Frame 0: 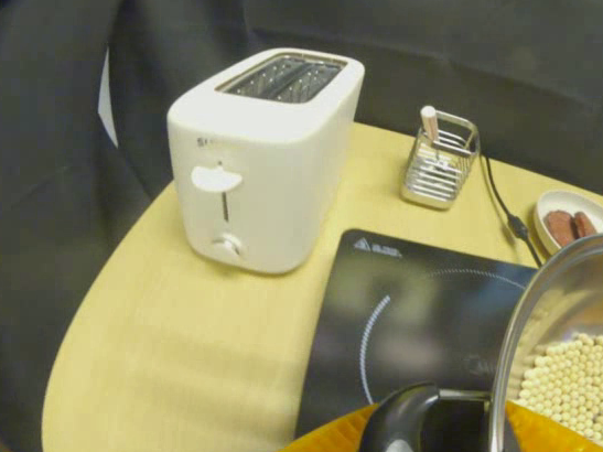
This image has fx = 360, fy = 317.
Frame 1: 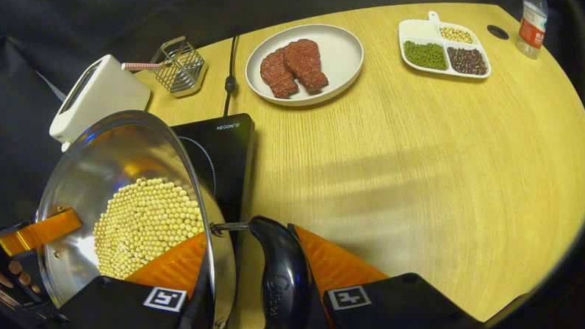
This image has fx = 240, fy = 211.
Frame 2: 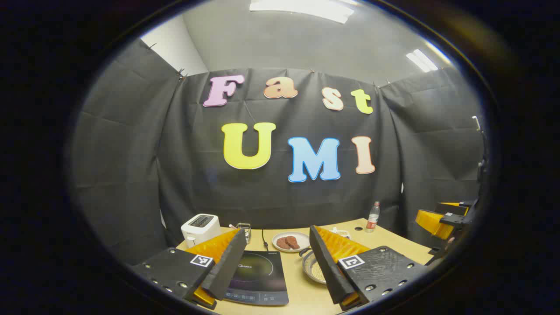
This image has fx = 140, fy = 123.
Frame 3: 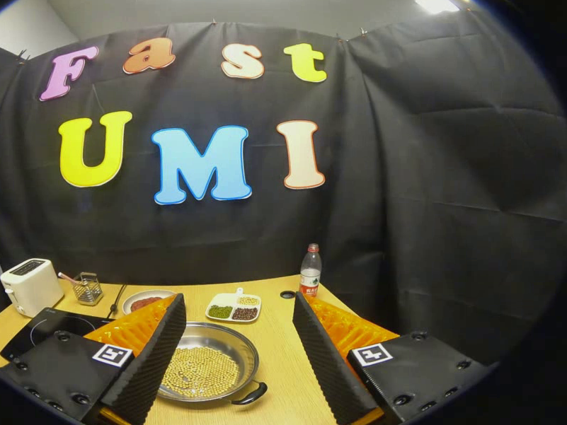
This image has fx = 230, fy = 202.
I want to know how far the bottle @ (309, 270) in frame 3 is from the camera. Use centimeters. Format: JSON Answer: {"value_cm": 65.3}
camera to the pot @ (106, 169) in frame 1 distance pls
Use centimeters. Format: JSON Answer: {"value_cm": 19.6}
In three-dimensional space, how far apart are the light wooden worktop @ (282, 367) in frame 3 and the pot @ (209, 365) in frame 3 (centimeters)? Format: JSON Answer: {"value_cm": 15.9}
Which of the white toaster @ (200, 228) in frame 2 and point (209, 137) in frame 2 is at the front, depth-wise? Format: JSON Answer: {"value": "white toaster @ (200, 228) in frame 2"}
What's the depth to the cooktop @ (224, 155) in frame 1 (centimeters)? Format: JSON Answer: {"value_cm": 27.4}
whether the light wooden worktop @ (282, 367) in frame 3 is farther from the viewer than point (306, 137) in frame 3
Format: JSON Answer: {"value": false}
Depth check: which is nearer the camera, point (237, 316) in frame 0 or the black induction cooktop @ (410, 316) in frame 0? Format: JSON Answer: {"value": "black induction cooktop @ (410, 316) in frame 0"}
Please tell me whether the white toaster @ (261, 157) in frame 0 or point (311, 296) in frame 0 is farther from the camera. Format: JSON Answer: {"value": "point (311, 296) in frame 0"}
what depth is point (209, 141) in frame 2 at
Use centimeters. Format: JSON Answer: {"value_cm": 88.0}
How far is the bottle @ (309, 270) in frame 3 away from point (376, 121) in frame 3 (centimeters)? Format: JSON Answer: {"value_cm": 70.9}
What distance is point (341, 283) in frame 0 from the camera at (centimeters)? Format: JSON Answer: {"value_cm": 28.5}
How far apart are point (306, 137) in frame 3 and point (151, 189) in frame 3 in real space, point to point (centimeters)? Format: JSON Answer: {"value_cm": 62.4}
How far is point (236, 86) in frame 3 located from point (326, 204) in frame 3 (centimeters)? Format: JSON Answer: {"value_cm": 64.0}
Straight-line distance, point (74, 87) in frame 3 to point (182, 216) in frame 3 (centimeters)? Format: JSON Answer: {"value_cm": 80.6}
